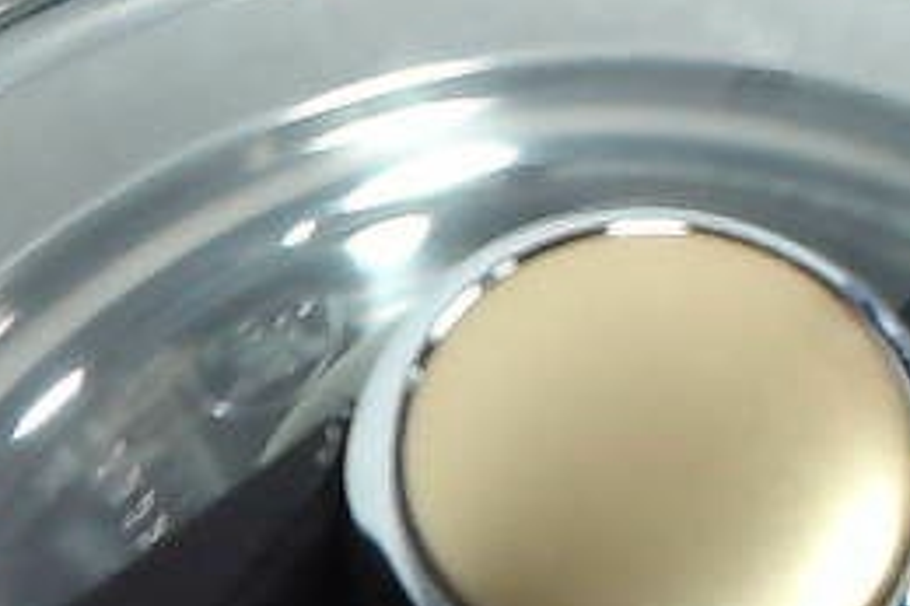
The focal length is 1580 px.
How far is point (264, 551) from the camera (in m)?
0.102
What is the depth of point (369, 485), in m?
0.104
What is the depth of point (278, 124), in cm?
17.3
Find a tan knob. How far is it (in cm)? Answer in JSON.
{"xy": [666, 467], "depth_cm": 10.4}
